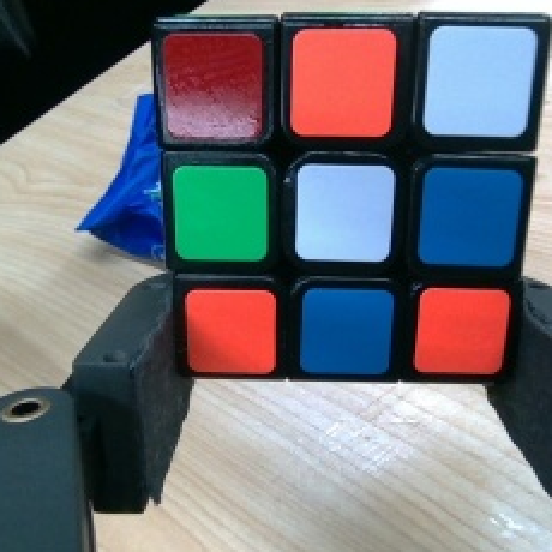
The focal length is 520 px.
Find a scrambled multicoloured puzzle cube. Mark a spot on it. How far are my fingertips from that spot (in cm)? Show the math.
Where the fingertips would meet: at (335, 306), depth ≈ 11.2 cm
Scrambled multicoloured puzzle cube: at (346, 198), depth ≈ 8.1 cm
Ahead = object depth − fingertip depth = 8.1 − 11.2 = -3.1 cm
Right of the fingertips ≈ -0.1 cm
Down from the fingertips ≈ -1.9 cm
Distance = √(ahead² + right² + down²) = √((-3.1)² + (-0.1)² + (-1.9)²) = 3.6 cm
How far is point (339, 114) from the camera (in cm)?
7.8
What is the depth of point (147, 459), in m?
0.072
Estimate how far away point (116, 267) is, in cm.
28.9
